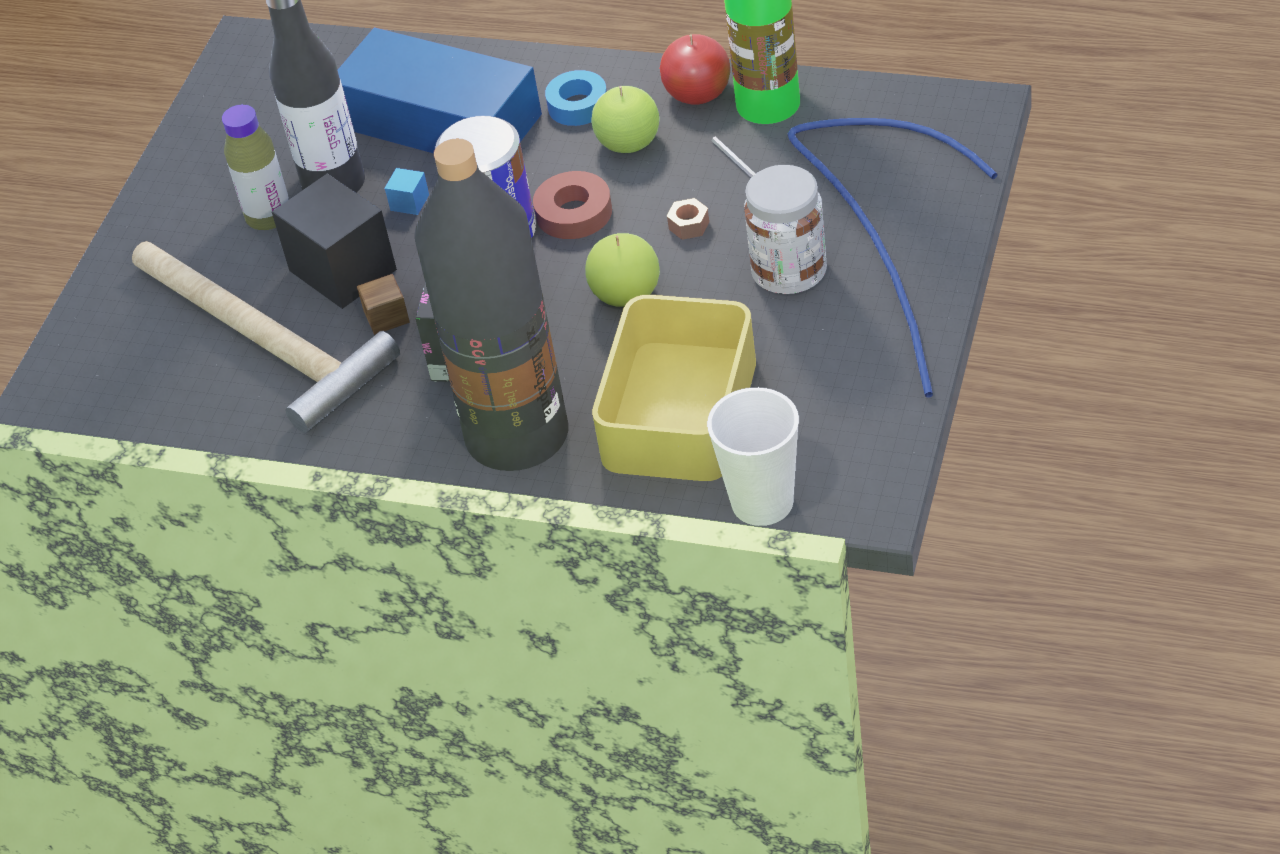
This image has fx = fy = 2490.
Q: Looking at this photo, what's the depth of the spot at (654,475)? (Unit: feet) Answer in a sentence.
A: That's 6.6 ft.
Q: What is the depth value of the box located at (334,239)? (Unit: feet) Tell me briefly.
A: Around 7.1 ft.
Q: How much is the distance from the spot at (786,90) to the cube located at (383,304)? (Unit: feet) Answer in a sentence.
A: It's about 1.4 ft.
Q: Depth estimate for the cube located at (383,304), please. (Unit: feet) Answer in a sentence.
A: The depth is 7.1 ft.
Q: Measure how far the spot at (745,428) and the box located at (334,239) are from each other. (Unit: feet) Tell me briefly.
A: About 1.4 ft, straight-line.
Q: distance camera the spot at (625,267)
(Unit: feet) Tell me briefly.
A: Looks like 7.0 ft.
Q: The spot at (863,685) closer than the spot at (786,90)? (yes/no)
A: No
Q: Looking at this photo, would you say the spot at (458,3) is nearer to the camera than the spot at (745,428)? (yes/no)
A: No
